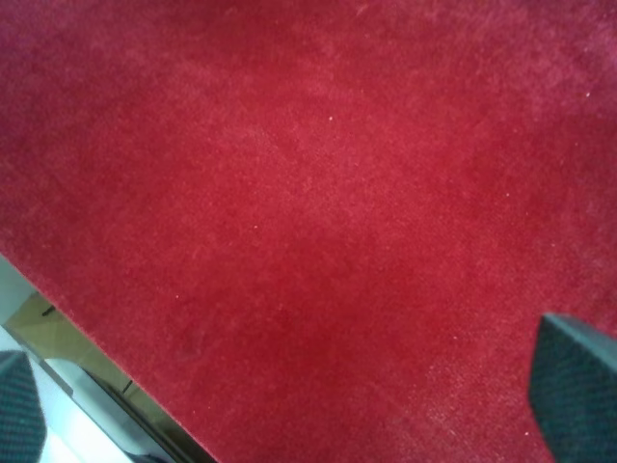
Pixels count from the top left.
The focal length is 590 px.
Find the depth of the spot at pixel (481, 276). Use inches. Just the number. 14.4
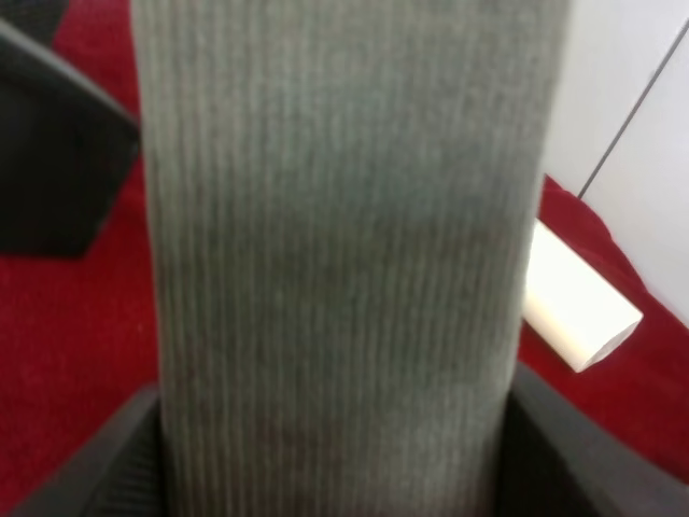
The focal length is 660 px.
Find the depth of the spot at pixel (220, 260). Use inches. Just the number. 3.3
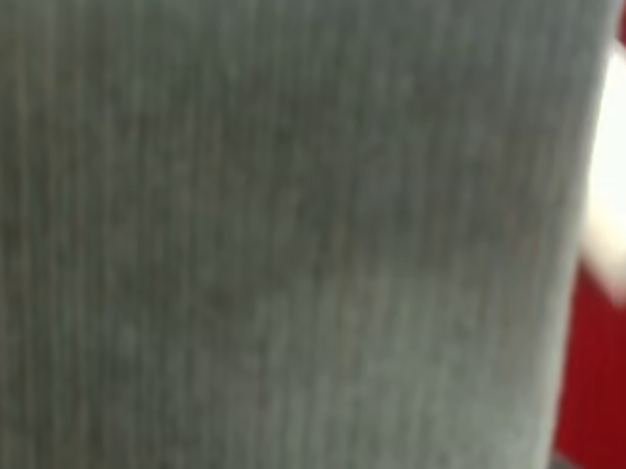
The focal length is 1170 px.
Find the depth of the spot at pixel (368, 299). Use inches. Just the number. 3.4
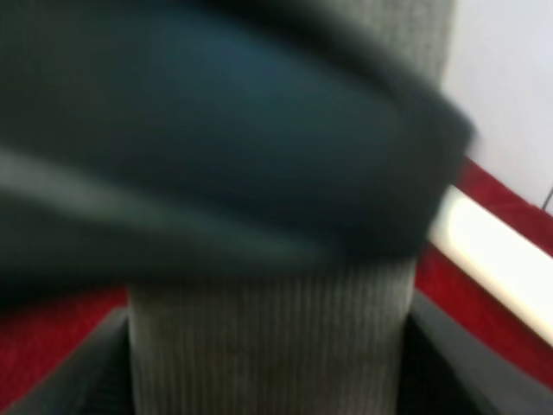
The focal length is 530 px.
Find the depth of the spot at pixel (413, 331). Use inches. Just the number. 3.7
